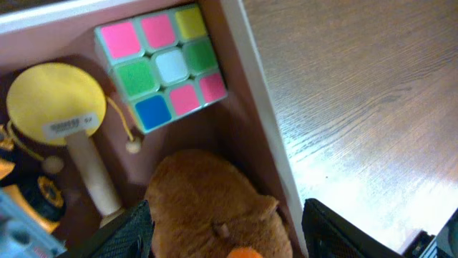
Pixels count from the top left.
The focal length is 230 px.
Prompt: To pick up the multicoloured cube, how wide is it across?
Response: 0.056m

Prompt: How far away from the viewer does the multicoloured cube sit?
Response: 0.123m

